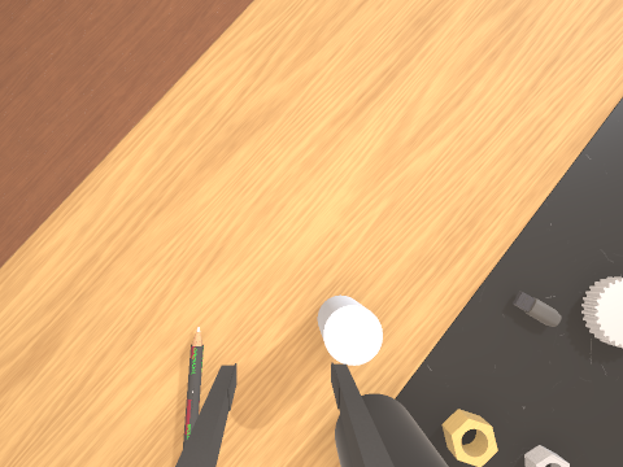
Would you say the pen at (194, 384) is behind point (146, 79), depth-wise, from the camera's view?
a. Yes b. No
b
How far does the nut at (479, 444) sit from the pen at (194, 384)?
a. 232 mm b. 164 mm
a
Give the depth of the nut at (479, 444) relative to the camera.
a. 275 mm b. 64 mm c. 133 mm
a
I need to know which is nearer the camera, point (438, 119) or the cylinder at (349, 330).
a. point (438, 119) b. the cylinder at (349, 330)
b
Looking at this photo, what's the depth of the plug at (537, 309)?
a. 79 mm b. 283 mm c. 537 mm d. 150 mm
b
